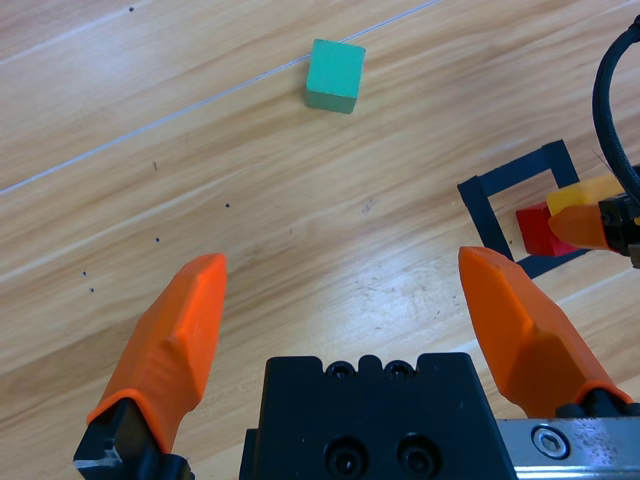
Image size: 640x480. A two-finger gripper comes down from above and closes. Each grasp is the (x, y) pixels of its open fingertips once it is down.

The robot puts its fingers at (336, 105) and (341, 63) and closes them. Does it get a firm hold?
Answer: No

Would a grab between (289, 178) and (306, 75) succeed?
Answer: No

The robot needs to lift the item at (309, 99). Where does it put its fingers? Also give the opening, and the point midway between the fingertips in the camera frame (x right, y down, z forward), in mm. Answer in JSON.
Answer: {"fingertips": [[297, 77], [370, 90]], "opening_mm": 62, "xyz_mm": [12, -132, 327]}

